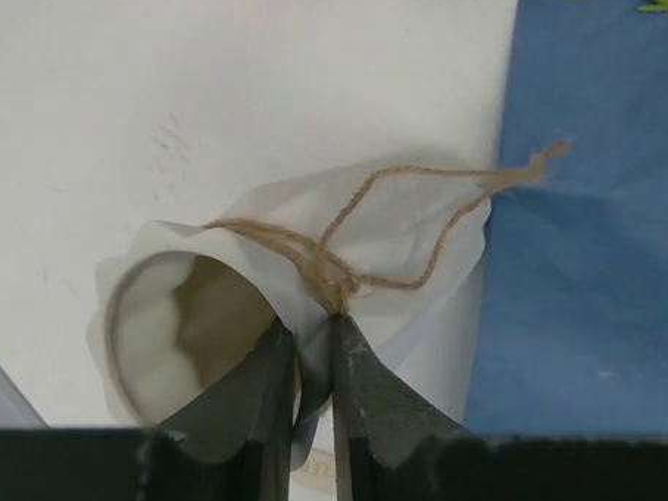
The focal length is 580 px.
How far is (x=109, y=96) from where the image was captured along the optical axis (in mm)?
427

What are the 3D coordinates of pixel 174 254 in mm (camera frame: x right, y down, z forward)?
(-44, 1, 158)

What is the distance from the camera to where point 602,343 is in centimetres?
33.1

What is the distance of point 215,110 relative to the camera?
39.8cm

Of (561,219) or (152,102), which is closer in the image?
(561,219)

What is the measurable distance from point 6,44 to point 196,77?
0.179m

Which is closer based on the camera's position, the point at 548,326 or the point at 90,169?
the point at 548,326

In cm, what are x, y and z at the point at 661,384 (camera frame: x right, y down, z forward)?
(18.3, 7.5, 32.4)

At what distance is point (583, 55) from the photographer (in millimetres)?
318

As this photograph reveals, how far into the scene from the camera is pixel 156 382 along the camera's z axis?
17.1cm

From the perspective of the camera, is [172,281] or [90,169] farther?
[90,169]

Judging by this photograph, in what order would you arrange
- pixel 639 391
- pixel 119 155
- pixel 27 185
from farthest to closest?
pixel 27 185, pixel 119 155, pixel 639 391

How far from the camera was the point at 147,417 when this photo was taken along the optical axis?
0.165 metres

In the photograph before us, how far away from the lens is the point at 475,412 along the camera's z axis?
36.0 cm

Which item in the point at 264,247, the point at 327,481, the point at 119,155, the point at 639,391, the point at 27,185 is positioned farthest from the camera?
the point at 27,185

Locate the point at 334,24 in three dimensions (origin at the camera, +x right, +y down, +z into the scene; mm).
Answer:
(0, -141, 362)

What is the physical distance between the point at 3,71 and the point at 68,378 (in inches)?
10.10

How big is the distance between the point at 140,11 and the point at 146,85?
5.2 centimetres

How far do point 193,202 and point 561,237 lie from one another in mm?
246

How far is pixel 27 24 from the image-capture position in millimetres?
443

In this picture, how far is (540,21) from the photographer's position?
1.062ft

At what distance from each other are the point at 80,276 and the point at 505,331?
1.075 feet

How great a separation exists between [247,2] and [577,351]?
0.301 meters
